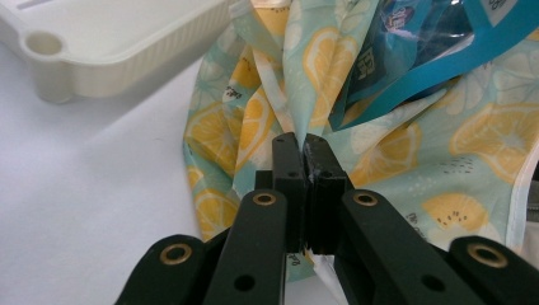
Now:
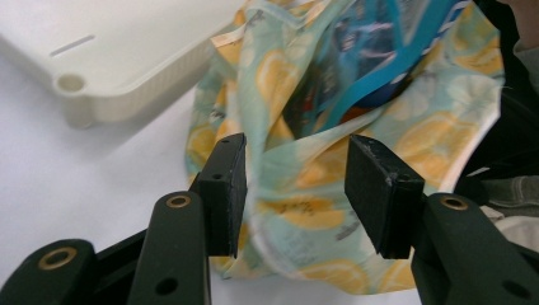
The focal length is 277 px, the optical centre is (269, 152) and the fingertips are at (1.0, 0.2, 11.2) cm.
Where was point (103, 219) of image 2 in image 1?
[83, 217]
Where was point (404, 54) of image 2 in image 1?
[490, 36]
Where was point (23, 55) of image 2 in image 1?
out of view
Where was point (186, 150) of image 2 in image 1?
[184, 138]
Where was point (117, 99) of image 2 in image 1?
[105, 69]
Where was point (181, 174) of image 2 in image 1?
[178, 166]
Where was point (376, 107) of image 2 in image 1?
[422, 98]
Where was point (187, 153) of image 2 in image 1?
[186, 141]
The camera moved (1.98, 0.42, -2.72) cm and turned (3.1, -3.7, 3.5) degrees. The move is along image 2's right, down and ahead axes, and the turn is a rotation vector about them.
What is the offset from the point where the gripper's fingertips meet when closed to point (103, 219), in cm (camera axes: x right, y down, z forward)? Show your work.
Match in image 1: (83, 217)
Lens distortion: small
Corrected for the turn = (83, 217) rotated by (-3.1, 3.7, -3.5) degrees = (110, 241)
Disparity in y = 241 - 219 = 22 px
Pixels from centre = 241 - 152 = 89 px
Depth = (focal length * move down - pixels from centre * move ahead) / disparity = (277 * 0.42 - 89 * (-2.72)) / 22 = (116.34 - (-242.08)) / 22 = 358.42 / 22 = 16.3 cm
Right of the camera = (x - centre x) * depth / focal length = (103 - 269) * 16.3 / 277 = -9.8 cm
Down from the camera = (y - centre y) * depth / focal length = (219 - 152) * 16.3 / 277 = 3.9 cm
Offset = (right, down, depth) - fingertips = (-9.8, 3.9, 16.3) - (1.0, 0.2, 11.2) = (-10.8, 3.7, 5.1) cm
Would closing now pinch that exact spot? no
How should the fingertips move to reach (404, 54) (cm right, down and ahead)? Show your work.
Match in image 1: (490, 36)
Lens distortion: small
Corrected for the turn = (490, 36) rotated by (-3.1, 3.7, -3.5) degrees = (508, 33)
Disparity in x = 508 - 404 = 104 px
Pixels from centre = 508 - 269 = 239 px
Depth = (focal length * move right - pixels from centre * move ahead) / disparity = (277 * 1.98 - 239 * (-2.72)) / 104 = (548.46 - (-650.08)) / 104 = 1198.54 / 104 = 11.5 cm
Right of the camera = (x - centre x) * depth / focal length = (404 - 269) * 11.5 / 277 = 5.6 cm
Down from the camera = (y - centre y) * depth / focal length = (54 - 152) * 11.5 / 277 = -4.1 cm
Offset = (right, down, depth) - fingertips = (5.6, -4.1, 11.5) - (1.0, 0.2, 11.2) = (4.6, -4.3, 0.3) cm
Would closing now pinch that exact spot? no
